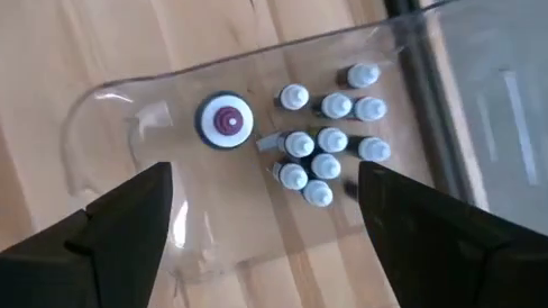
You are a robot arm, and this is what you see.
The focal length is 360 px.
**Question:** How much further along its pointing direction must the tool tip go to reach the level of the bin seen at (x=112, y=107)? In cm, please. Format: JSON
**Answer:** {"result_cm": 16.6}

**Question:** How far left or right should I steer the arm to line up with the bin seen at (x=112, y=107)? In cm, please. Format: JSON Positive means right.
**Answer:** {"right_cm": -10.6}

